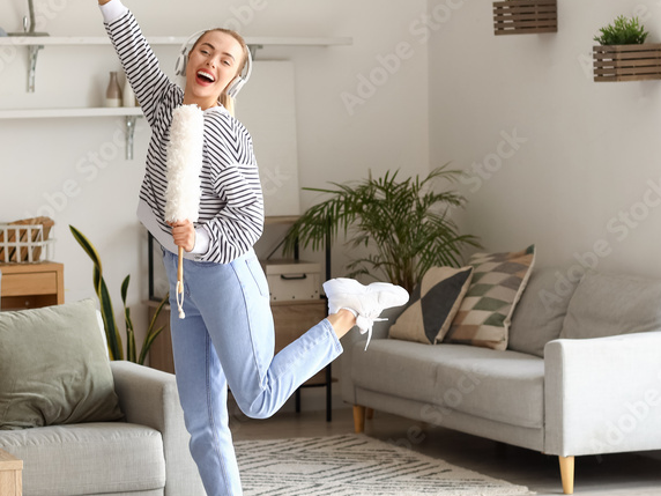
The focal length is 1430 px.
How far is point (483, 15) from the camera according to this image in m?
6.86

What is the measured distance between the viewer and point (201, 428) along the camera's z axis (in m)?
3.96

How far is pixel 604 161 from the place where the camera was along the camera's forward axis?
19.8 feet

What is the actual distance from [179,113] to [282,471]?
2218 millimetres

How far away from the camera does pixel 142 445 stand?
4178 mm

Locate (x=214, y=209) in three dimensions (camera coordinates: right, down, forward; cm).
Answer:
(-31, -10, 380)

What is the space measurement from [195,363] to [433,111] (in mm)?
3637

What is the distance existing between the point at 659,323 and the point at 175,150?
7.70ft

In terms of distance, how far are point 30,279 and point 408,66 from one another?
92.4 inches

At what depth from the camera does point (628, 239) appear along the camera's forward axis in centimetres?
591

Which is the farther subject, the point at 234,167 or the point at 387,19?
the point at 387,19

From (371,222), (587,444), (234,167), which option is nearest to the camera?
(234,167)

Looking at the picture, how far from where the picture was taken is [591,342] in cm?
506

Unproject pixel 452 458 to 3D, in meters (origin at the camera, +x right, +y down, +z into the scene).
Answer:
(0.50, 0.85, 5.81)

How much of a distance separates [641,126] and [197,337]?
257 centimetres

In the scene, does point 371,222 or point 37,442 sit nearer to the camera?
point 37,442

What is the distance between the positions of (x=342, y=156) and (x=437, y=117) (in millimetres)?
538

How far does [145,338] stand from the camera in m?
6.81

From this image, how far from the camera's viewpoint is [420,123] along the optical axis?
289 inches

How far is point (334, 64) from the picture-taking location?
23.5ft

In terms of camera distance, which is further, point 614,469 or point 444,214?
point 444,214

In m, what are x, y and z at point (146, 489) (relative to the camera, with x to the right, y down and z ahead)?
(-0.54, 0.71, 4.19)

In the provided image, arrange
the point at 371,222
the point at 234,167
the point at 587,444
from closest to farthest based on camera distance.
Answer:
the point at 234,167 → the point at 587,444 → the point at 371,222
